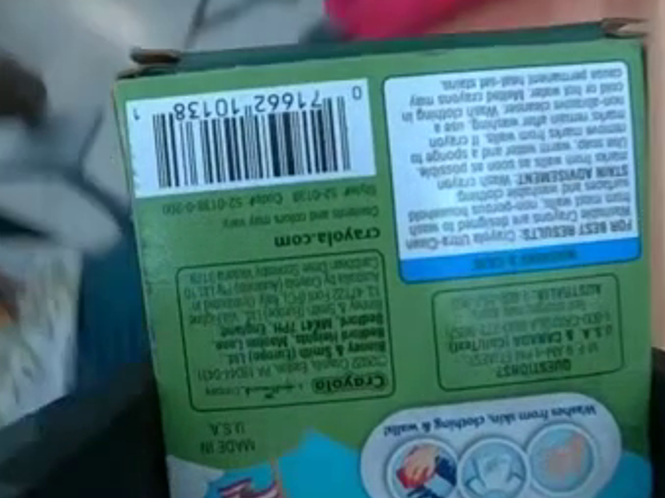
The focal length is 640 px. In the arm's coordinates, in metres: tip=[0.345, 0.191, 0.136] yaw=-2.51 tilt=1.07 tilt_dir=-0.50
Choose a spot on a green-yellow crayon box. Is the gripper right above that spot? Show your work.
Green-yellow crayon box: pixel (393, 187)
Going straight down, the gripper lands at: (392, 355)
Gap right in the picture ≈ 0.021 m
Gap up in the picture ≈ 0.008 m
Picture right, in the arm's axes = (cos(yaw), sin(yaw)) = (cos(-2.51), sin(-2.51)) = (-0.807, -0.590)
Picture up, in the arm's axes = (-sin(yaw), cos(yaw)) = (0.590, -0.807)
Move = gap right × picture right + gap up × picture up = 0.021 × (-0.807, -0.590) + 0.008 × (0.590, -0.807) = (-0.012, -0.019) m
Target = tip + move = (0.345, 0.191) + (-0.012, -0.019) = (0.333, 0.172) m
Distance to move = √((-0.012)² + (-0.019)²) = 0.022 m
Lined up (within 0.02 m)? 0.022 ≥ 0.02, so no
